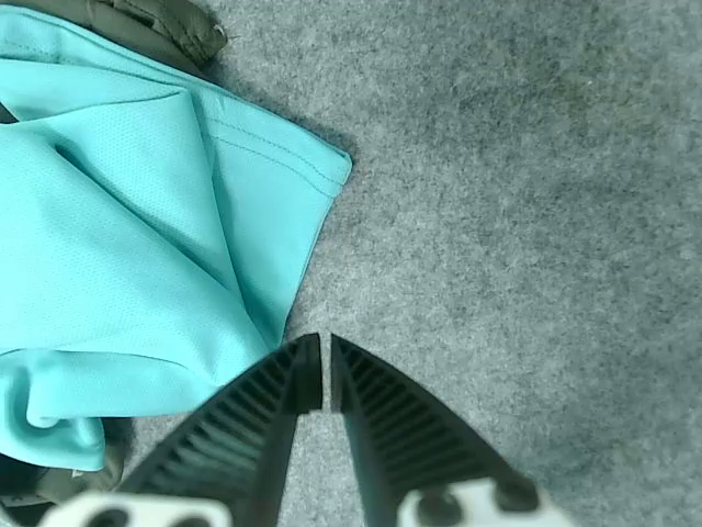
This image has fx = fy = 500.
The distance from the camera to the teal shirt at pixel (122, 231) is 16cm.
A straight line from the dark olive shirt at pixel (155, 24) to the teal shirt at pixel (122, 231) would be 7cm long.
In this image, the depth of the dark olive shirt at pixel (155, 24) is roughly 16cm.
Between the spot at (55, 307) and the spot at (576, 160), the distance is 18cm.
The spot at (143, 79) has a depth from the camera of 16cm.
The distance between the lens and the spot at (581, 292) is 18cm.
